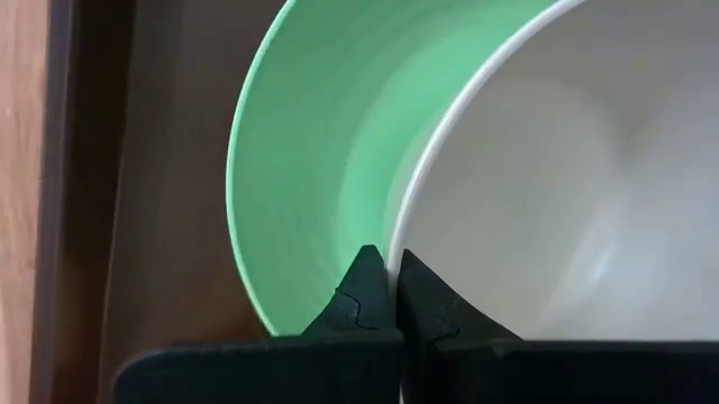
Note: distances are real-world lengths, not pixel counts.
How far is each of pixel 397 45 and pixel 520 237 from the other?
10.3 cm

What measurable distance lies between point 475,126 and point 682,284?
0.117 m

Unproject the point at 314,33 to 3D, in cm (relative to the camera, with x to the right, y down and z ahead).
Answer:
(-1.9, -6.8, 14.4)

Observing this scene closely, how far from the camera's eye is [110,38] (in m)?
0.154

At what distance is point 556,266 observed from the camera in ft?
0.537

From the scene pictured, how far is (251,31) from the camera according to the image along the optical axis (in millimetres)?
166

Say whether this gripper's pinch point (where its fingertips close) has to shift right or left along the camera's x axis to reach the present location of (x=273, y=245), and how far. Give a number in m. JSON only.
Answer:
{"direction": "left", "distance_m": 0.050}

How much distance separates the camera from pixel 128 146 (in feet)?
0.562

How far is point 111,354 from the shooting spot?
19.9 cm

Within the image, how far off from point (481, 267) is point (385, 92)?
3.68 inches

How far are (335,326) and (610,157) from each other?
148 millimetres

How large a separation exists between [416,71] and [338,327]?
14.7 centimetres

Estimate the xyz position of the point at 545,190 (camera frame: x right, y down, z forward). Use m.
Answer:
(0.078, -0.006, 0.153)

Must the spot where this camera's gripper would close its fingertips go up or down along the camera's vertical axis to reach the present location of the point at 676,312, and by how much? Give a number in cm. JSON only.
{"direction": "down", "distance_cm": 2.7}

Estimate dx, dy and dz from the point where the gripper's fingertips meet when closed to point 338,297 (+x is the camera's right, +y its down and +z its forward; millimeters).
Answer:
(-15, 0, -36)

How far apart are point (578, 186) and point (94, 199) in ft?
0.720

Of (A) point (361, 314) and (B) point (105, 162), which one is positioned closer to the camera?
(A) point (361, 314)

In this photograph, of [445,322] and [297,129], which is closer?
[445,322]

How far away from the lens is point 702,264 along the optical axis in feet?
0.494

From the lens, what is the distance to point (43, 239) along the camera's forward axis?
160 mm

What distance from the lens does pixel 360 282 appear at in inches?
3.21

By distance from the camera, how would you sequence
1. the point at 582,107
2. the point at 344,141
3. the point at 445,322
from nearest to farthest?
1. the point at 445,322
2. the point at 582,107
3. the point at 344,141

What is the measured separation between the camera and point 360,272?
0.088 meters

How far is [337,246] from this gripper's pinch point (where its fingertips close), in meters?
0.086

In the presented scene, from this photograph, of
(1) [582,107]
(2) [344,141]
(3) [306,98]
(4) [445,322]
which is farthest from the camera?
(2) [344,141]

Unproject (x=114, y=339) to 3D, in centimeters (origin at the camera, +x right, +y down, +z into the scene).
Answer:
(-13.5, 7.4, 19.7)

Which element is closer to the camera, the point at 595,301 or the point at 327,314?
the point at 327,314
